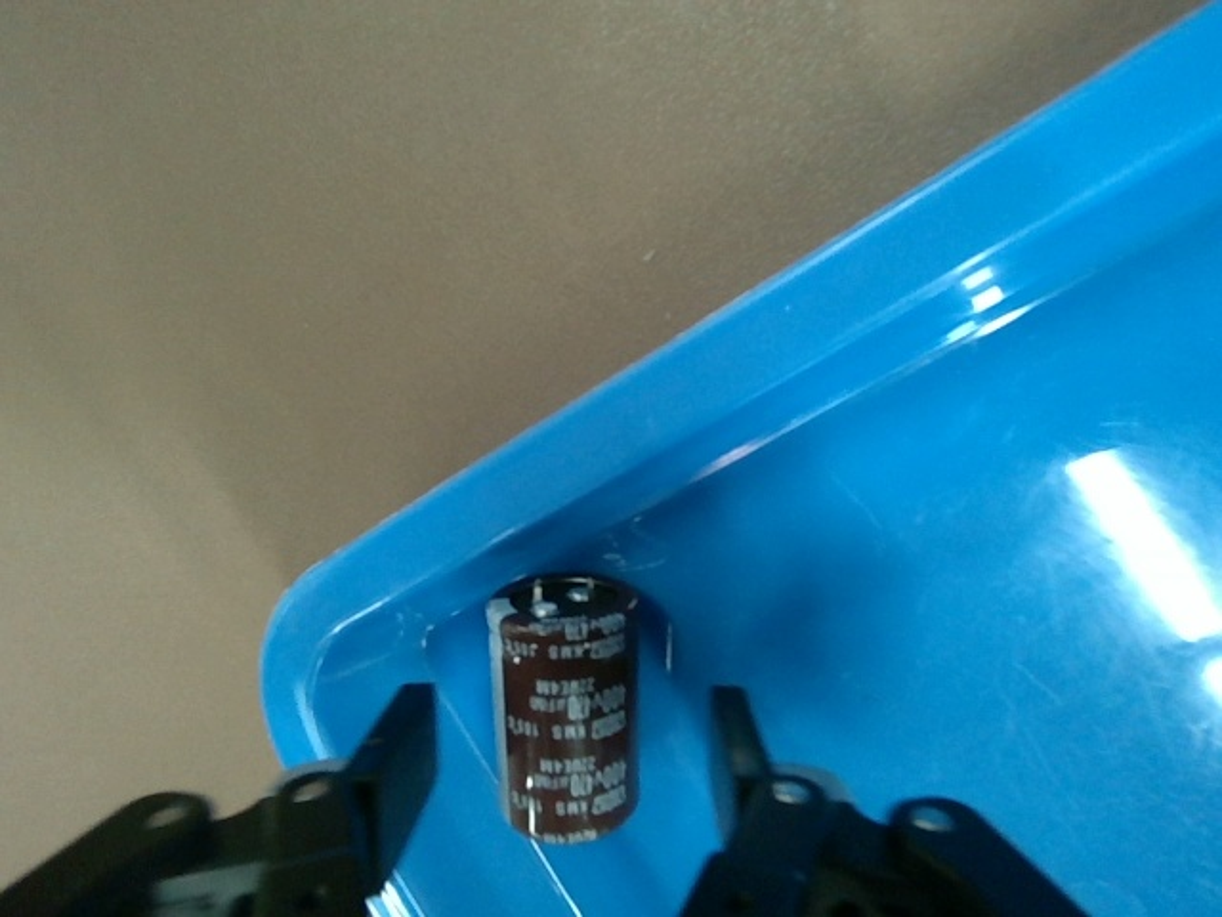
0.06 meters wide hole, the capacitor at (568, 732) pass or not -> Yes.
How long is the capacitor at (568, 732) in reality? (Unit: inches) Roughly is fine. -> It's 2 inches long.
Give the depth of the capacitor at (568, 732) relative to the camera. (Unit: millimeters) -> About 139 millimeters from the camera.
